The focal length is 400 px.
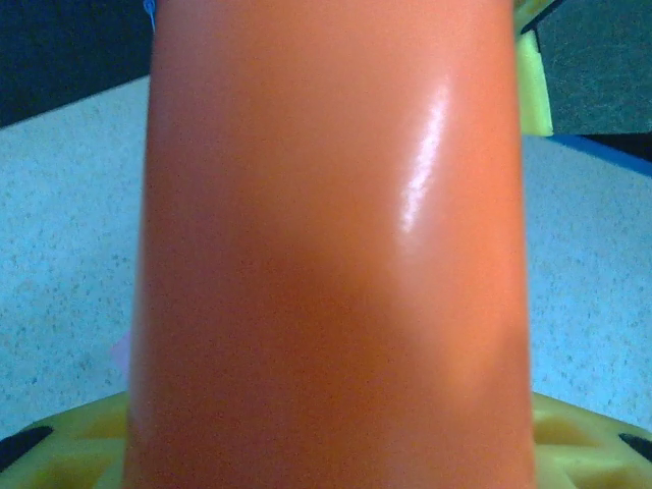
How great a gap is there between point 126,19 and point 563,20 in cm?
55.6

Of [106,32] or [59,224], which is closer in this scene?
[59,224]

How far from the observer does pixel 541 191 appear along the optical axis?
462 mm

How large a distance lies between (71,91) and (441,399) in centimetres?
58.8

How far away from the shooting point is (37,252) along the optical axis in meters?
0.329

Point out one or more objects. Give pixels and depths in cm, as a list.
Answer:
- orange bottle [336,245]: 4.5 cm

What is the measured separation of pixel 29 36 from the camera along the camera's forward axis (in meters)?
0.426

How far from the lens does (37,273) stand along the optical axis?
314 millimetres

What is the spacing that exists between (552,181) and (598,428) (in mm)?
489

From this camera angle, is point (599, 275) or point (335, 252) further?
point (599, 275)

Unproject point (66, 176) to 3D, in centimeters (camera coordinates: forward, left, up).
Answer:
(39.8, 26.3, 6.8)

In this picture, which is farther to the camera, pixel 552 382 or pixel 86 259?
pixel 86 259

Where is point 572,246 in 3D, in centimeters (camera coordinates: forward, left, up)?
(40.1, -25.1, -0.2)

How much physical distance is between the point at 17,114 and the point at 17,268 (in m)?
0.239

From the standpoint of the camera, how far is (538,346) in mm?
313

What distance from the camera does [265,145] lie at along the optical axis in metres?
0.046

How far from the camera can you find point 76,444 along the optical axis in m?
0.059

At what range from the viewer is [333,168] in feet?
0.149
